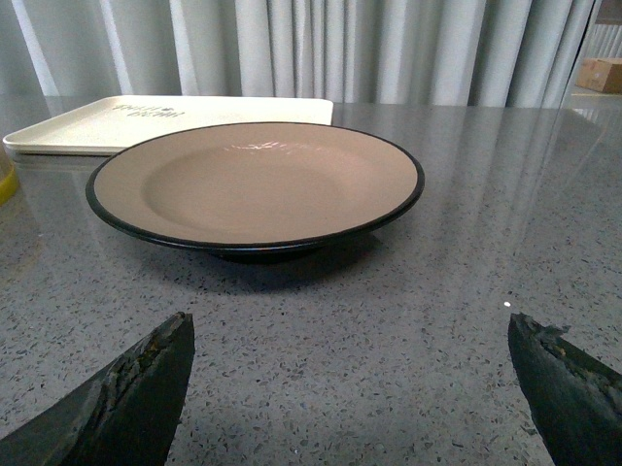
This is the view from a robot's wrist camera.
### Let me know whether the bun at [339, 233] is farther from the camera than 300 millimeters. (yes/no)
no bun in view

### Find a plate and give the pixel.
[259, 179]

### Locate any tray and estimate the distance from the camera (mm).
[165, 121], 551 millimeters

